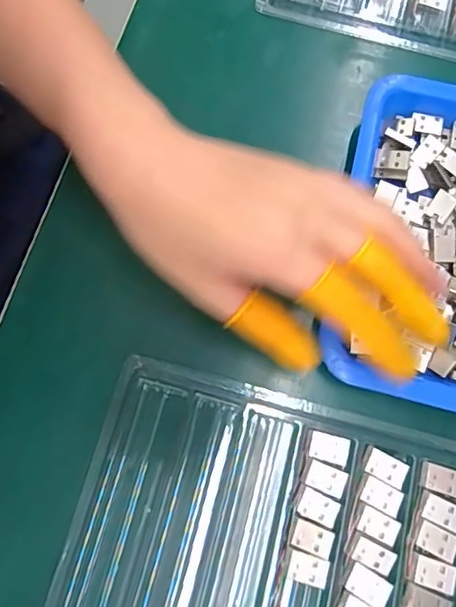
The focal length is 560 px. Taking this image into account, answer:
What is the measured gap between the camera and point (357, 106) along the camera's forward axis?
12.42 inches

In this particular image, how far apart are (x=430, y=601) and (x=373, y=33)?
30.4 centimetres

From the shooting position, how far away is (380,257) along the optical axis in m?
0.228

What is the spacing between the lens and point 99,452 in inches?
11.51

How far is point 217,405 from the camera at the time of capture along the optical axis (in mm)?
287

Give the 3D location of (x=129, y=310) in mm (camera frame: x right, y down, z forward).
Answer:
(-56, -1, 331)

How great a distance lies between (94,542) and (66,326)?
11.1 centimetres

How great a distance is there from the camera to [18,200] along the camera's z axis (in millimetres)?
431

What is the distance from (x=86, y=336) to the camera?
1.086ft

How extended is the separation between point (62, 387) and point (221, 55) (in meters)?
0.220

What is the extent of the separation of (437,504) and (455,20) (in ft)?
0.920

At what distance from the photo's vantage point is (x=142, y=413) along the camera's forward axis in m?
0.291

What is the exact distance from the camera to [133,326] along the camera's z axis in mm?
333

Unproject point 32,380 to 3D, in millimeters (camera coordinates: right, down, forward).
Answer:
(-108, 37, 326)

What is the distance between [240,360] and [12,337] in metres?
0.128

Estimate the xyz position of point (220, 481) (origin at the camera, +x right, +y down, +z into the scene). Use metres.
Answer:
(-0.003, 0.081, 0.287)

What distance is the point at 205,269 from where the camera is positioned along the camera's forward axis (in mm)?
228
